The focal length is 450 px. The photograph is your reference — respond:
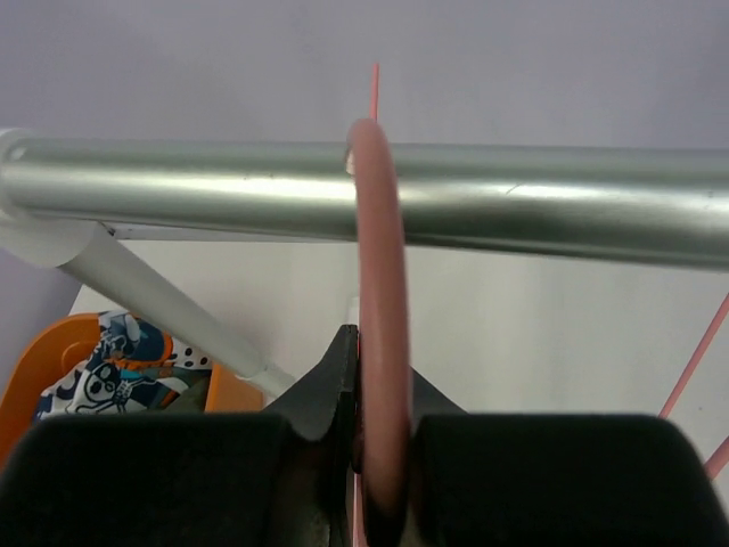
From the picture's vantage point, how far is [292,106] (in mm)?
498

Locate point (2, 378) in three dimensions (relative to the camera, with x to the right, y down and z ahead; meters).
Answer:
(-0.577, 0.158, 0.694)

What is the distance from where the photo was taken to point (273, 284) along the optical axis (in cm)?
70.5

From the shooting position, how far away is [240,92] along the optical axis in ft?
1.607

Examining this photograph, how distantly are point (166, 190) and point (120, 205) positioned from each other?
0.015 meters

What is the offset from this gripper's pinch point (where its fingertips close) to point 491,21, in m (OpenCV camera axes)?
(0.106, -0.239, 0.229)

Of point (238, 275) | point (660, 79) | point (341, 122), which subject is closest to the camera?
point (660, 79)

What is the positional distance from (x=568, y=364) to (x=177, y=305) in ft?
1.650

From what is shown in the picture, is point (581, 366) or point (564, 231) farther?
point (581, 366)

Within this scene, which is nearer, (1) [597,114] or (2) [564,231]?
(2) [564,231]

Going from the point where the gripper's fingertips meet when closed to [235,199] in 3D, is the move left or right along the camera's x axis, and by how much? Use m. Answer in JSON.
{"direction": "left", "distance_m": 0.026}

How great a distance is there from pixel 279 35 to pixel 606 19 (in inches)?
11.27

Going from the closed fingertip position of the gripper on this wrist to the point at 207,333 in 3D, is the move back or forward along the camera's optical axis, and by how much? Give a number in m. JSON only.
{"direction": "forward", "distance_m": 0.076}

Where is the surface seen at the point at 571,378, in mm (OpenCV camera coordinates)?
(251, 125, 551)

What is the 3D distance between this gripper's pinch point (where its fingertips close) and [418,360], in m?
0.466

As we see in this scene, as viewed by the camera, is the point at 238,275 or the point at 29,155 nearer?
the point at 29,155

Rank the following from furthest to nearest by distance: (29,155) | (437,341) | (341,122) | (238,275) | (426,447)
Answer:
1. (238,275)
2. (437,341)
3. (341,122)
4. (29,155)
5. (426,447)

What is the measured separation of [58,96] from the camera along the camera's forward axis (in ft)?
1.764

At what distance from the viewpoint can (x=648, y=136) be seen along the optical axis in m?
0.462

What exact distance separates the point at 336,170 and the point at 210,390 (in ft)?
1.400

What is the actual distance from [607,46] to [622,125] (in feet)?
0.332

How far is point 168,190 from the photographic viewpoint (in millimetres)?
96

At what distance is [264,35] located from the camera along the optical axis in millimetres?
422

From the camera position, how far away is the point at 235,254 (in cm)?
74.9

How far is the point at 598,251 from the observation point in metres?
0.075

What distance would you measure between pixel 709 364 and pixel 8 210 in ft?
2.155

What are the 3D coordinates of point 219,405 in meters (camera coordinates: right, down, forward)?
(-0.158, 0.134, 0.469)
